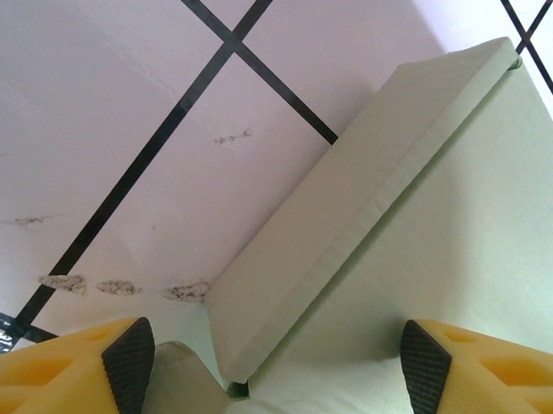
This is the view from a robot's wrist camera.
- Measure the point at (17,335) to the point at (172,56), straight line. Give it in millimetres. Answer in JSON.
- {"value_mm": 87}
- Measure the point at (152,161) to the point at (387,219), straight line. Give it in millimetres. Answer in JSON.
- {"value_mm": 67}
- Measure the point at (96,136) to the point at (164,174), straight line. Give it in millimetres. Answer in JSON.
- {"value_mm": 20}
